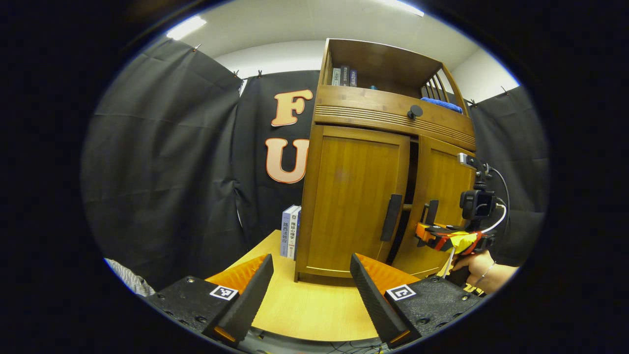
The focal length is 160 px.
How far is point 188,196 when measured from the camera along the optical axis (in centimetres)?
69.6

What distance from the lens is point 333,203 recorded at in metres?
0.414

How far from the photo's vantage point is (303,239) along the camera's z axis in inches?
17.14

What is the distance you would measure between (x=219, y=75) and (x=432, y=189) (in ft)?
4.607

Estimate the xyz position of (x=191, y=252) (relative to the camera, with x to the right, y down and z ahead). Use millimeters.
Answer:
(-782, 530, 671)

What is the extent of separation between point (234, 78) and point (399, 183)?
1384mm

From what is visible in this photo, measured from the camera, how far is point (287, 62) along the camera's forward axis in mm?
974

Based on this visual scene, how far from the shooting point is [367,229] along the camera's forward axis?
0.403 m

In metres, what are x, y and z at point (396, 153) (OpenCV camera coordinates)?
(0.225, -0.081, 0.379)

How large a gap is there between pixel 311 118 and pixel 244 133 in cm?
49.6

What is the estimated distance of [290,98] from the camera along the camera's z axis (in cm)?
95.4

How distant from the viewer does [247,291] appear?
2.79 inches

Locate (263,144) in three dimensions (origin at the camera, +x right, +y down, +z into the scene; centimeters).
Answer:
(-34.5, -27.9, 102.0)

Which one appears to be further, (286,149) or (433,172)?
(286,149)

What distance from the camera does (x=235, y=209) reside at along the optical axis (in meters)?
1.010

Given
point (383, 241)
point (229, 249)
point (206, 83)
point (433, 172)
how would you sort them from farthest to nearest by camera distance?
point (229, 249)
point (206, 83)
point (383, 241)
point (433, 172)

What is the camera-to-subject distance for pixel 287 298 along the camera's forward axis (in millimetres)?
375

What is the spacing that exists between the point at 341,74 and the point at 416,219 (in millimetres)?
716

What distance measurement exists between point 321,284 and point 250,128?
1148 millimetres

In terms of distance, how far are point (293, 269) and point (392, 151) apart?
63.5 cm

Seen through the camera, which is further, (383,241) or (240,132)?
(240,132)

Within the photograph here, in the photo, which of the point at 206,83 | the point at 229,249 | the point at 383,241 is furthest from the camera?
the point at 229,249

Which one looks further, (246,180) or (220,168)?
(246,180)
